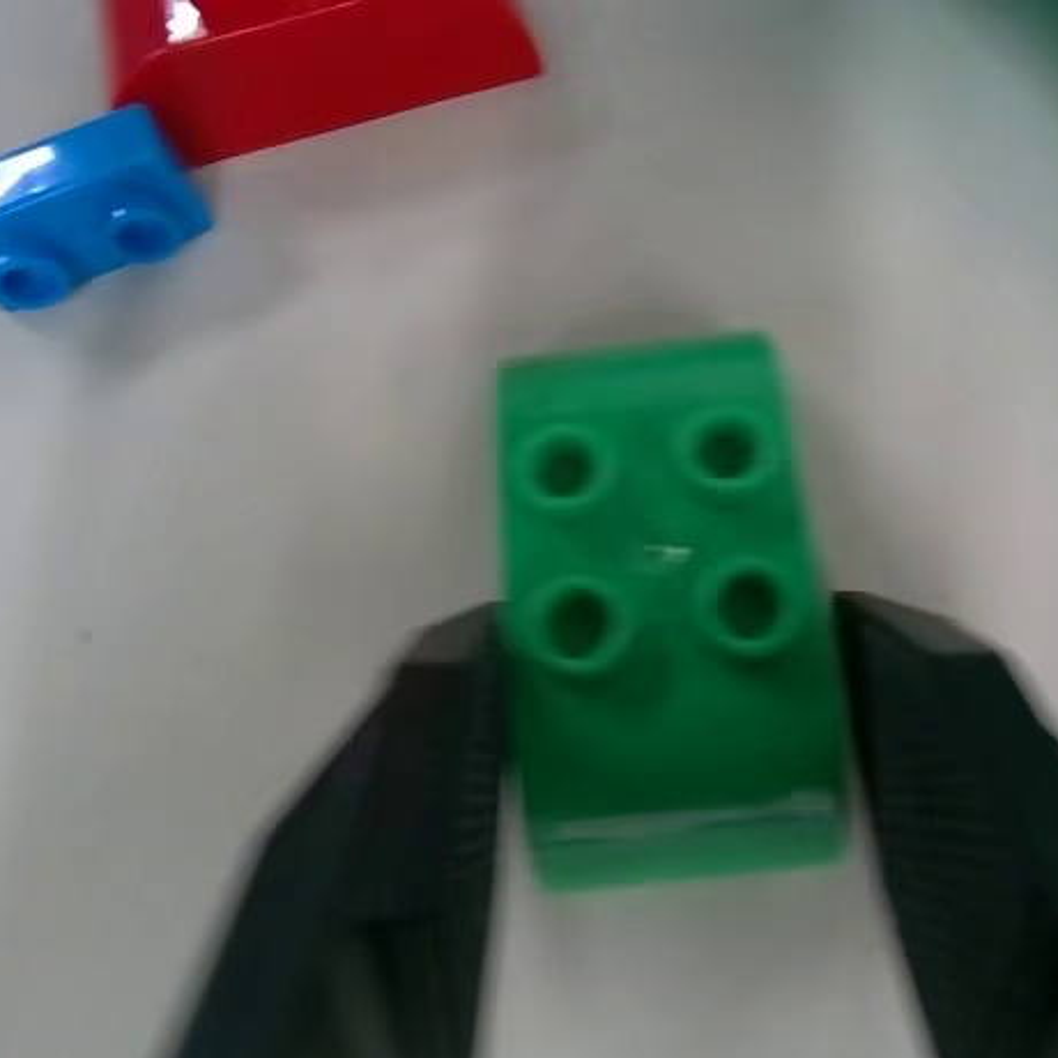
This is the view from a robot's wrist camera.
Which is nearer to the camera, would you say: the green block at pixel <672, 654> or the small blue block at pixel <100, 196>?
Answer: The green block.
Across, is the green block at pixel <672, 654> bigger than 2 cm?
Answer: Yes.
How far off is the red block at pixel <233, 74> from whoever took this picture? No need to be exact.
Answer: 12 cm.
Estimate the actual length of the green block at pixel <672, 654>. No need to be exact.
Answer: 5 cm.
